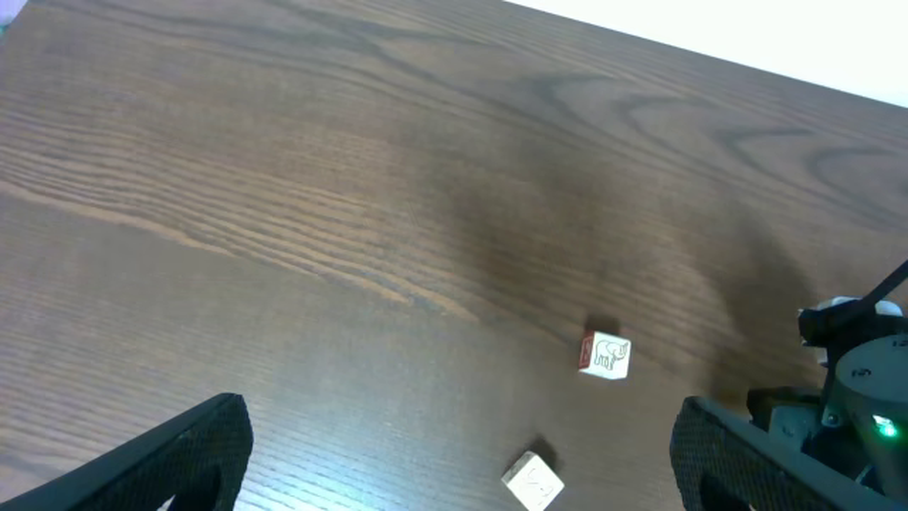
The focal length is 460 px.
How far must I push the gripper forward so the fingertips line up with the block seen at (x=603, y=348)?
About 0.223 meters, forward only.
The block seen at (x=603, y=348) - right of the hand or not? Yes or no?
yes
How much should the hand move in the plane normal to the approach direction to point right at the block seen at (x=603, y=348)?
The gripper should go 0.116 meters to the right and 0.153 meters down.
